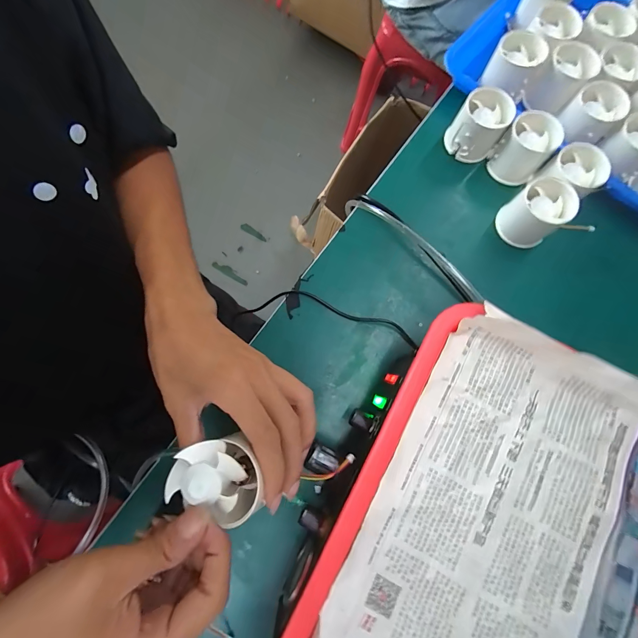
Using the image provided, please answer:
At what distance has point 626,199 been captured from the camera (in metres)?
0.356

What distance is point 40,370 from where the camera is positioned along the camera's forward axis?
1.195ft

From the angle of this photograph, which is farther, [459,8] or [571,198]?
[459,8]

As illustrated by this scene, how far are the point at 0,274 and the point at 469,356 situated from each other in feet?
1.590

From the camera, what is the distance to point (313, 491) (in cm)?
29.8

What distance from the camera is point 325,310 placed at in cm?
33.9

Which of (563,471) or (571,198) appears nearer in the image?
(563,471)

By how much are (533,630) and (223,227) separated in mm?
1168

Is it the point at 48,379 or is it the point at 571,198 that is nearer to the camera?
the point at 571,198

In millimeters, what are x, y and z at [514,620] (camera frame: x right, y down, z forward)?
(126, 194, 206)

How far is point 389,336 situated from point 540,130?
0.920 feet

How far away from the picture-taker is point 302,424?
22.4 cm

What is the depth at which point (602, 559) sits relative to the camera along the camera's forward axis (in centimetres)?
21.5

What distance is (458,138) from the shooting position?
0.361 meters

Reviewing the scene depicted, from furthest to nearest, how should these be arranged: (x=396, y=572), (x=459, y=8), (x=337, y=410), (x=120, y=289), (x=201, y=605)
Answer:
(x=459, y=8) → (x=120, y=289) → (x=337, y=410) → (x=396, y=572) → (x=201, y=605)

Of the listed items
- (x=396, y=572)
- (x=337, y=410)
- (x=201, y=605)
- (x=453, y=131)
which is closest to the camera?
(x=201, y=605)

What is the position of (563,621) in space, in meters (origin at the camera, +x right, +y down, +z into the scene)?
(0.157, 0.195, 0.206)

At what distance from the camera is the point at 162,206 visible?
11.53 inches

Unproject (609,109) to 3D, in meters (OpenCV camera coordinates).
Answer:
(0.317, -0.228, 0.349)

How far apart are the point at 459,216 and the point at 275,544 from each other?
1.263 ft

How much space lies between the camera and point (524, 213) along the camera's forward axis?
0.323m

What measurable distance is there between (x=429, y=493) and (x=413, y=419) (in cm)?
5.0

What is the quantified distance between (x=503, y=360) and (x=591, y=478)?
3.83 inches
